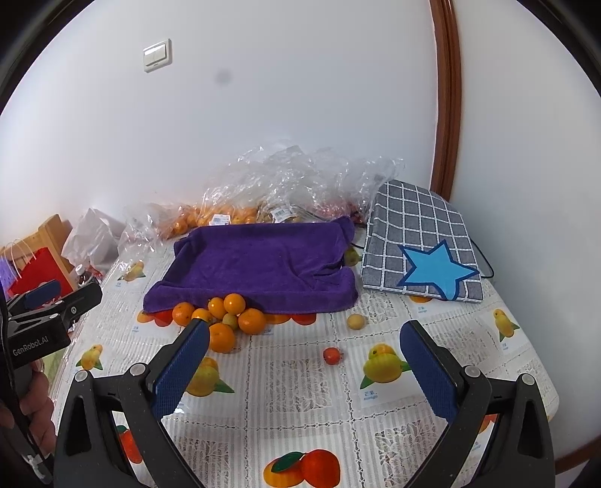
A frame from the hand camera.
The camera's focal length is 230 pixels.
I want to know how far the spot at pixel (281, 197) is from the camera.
The camera is 55.3 cm from the spot at pixel (281, 197).
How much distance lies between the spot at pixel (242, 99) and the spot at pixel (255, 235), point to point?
About 36.6 cm.
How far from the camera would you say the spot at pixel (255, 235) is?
I'd say 50.8 cm.
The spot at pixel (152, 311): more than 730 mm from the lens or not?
Nope.
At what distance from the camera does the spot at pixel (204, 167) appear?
58.0 cm, roughly.
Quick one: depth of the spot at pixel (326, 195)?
I'd estimate 53.1 cm.
